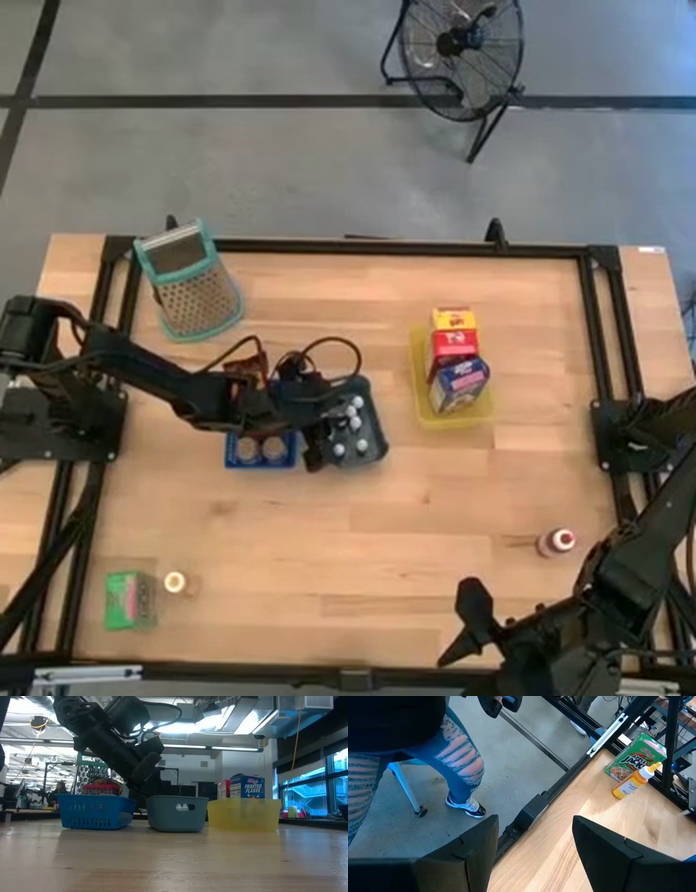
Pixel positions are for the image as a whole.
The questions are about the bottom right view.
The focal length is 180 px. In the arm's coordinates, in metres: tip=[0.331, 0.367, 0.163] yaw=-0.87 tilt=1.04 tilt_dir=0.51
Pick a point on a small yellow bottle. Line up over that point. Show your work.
Small yellow bottle: at (631, 784)
Going straight down, the gripper lands at: (487, 880)
Error right in the image ≈ 0.301 m
Error up in the image ≈ 0.214 m
Image right, in the arm's axes = (cos(yaw), sin(yaw)) = (cos(-0.87), sin(-0.87)) = (0.645, -0.764)
Image up, in the arm's axes = (-sin(yaw), cos(yaw)) = (0.764, 0.645)
Move = error right × image right + error up × image up = 0.301 × (0.645, -0.764) + 0.214 × (0.764, 0.645) = (0.358, -0.092) m
Goal = tip + move = (0.331, 0.367) + (0.358, -0.092) = (0.689, 0.275) m
Distance to move = √(0.358² + (-0.092)²) = 0.370 m
Lined up before moving (within 0.02 m)? 0.370 ≥ 0.02, so no
